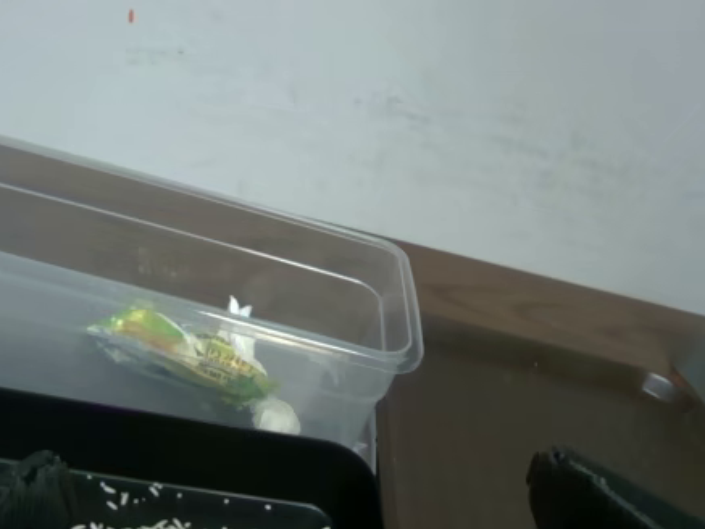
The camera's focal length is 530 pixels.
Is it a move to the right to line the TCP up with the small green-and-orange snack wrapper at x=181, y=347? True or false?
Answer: False
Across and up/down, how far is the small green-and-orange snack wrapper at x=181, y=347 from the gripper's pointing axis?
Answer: Left by 5.5 cm and down by 6.3 cm
